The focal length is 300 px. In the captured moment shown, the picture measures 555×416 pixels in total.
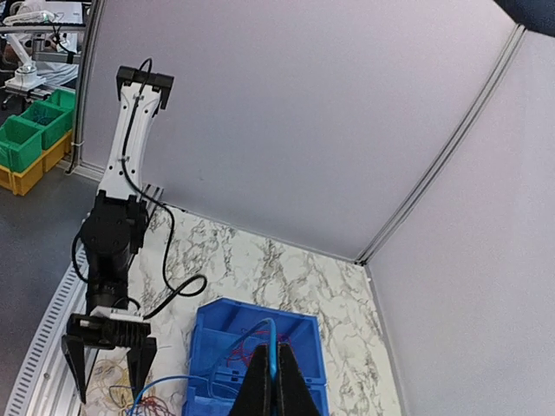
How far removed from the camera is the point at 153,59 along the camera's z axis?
642 mm

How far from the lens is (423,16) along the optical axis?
1.890 feet

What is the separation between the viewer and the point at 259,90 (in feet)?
2.310

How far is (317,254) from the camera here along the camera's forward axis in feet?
3.099

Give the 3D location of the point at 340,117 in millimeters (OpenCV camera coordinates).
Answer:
(184, -232, 749)

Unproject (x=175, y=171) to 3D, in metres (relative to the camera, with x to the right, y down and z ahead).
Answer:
(-0.275, -0.100, 0.835)

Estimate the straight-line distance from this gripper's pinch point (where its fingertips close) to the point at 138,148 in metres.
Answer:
0.385

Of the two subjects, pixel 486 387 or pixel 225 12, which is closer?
pixel 486 387

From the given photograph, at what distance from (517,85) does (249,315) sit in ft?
2.899

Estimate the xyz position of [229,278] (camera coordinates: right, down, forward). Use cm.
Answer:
(-10.2, 18.0, 72.4)

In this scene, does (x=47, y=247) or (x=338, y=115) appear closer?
(x=47, y=247)

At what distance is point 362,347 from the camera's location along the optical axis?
2.327ft

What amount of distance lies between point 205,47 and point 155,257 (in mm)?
519

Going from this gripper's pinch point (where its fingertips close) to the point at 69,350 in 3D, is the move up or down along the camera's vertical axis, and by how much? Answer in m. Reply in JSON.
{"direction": "down", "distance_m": 0.104}

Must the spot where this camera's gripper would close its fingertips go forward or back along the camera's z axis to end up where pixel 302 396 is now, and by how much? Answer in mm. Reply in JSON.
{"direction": "back", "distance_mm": 30}

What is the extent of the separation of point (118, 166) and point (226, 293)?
41.4 cm

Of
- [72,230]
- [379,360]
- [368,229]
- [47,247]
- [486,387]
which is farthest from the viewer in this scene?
[368,229]

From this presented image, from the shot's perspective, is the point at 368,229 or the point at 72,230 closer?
the point at 72,230

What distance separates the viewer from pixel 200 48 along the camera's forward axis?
0.634 m

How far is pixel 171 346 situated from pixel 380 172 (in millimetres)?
721

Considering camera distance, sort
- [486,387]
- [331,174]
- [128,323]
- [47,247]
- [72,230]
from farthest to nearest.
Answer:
[331,174] → [72,230] → [47,247] → [486,387] → [128,323]

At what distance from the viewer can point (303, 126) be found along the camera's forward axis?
30.12 inches

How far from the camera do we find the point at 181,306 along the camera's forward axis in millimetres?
607

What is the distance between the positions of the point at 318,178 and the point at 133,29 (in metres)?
0.649

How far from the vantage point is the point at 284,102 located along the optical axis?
72.4 centimetres

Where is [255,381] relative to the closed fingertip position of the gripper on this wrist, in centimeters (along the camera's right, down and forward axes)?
(-0.5, -0.5, -2.4)

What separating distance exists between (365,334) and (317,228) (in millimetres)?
376
